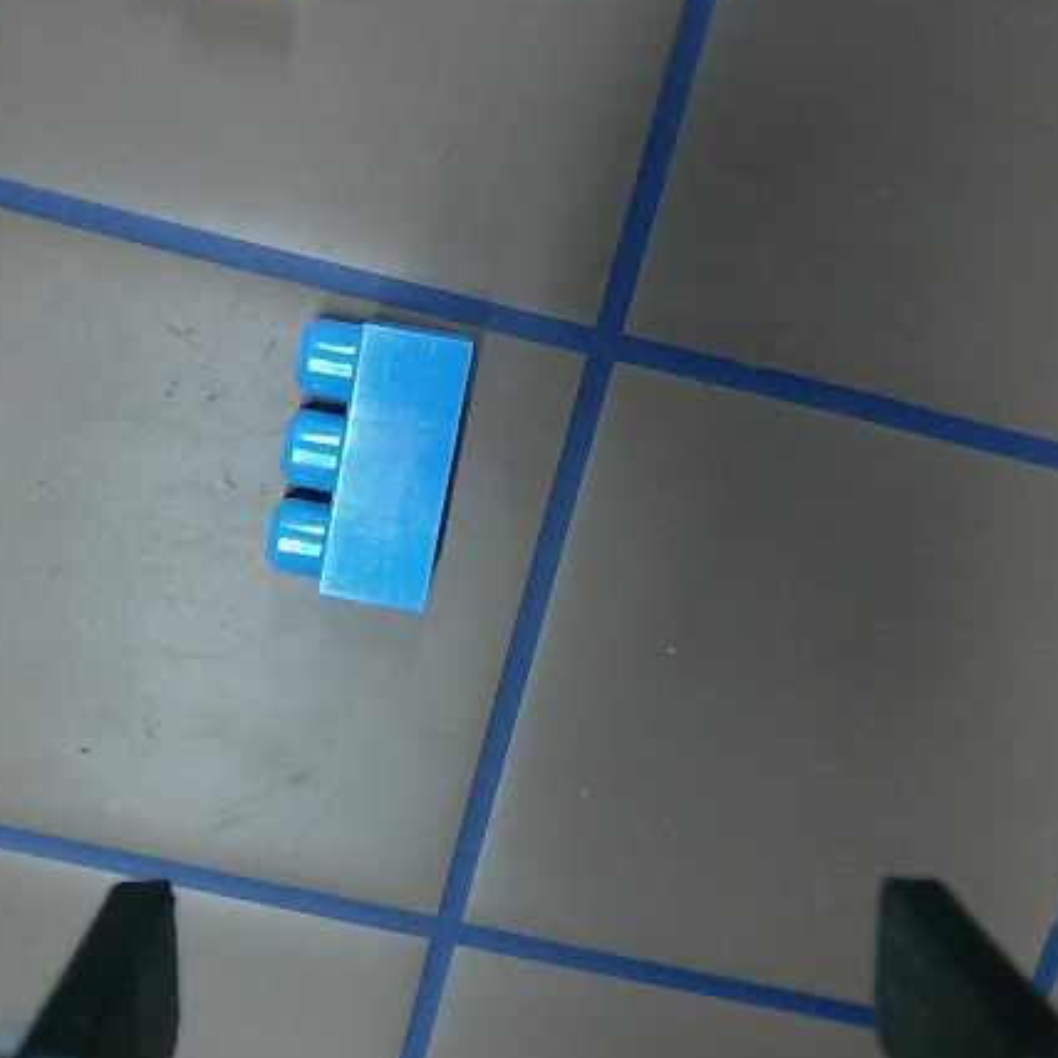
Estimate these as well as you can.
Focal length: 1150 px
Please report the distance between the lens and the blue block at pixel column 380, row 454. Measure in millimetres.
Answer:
From where the picture was taken, the blue block at pixel column 380, row 454 is about 389 mm away.
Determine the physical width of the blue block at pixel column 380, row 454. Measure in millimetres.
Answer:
The real width of the blue block at pixel column 380, row 454 is roughly 58 mm.
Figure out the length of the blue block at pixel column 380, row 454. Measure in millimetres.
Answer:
The longest measurement of the blue block at pixel column 380, row 454 is around 95 mm.
